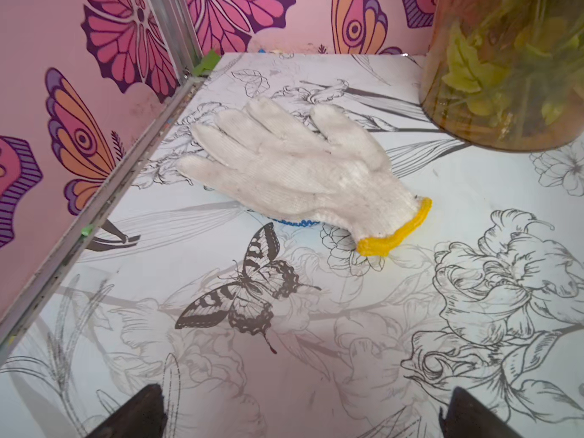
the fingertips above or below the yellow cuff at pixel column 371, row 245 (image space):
below
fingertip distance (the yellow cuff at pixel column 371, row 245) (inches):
3.8
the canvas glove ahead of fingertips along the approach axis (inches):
6.4
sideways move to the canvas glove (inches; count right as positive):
-0.2
